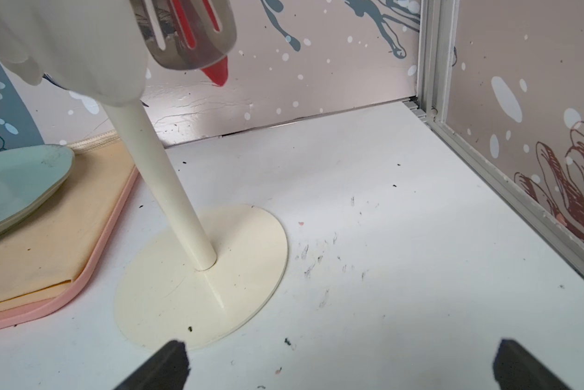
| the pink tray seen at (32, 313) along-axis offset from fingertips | 10.3 centimeters |
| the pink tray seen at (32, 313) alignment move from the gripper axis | left by 23.2 centimeters / down by 10.2 centimeters |
